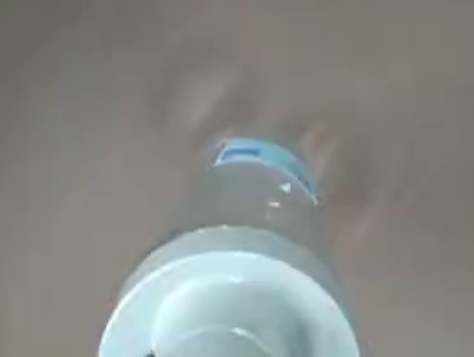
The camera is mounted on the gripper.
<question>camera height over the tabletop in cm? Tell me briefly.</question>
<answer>It's 41.7 cm up.</answer>
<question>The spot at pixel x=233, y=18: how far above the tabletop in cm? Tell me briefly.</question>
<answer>Its height is 0.0 cm.</answer>
